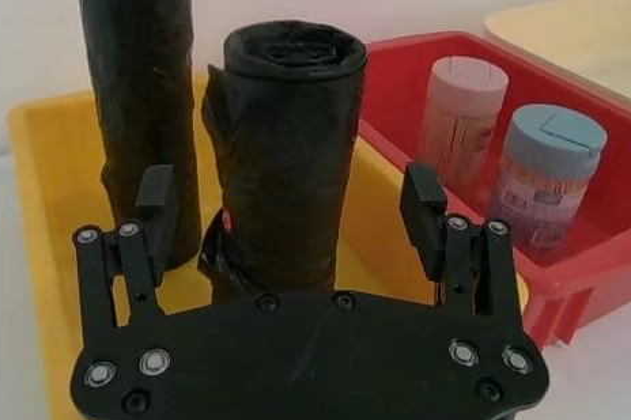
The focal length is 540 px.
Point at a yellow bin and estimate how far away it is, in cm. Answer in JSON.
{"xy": [41, 214], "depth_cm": 23.7}
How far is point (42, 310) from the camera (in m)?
0.19
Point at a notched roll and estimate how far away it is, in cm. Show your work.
Location: (138, 76)
Endpoints: (98, 118), (191, 106)
Size in the image = √((191 − 98)² + (118 − 106)²) = 94 px
Real size ≈ 4.3 cm
Depth = focal length × real size ÷ size in the image = 540 × 4.3 ÷ 94 = 24.7 cm
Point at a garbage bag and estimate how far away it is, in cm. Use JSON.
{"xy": [284, 117], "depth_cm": 16.2}
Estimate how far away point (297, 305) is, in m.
0.11
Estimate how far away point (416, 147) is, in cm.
42.4
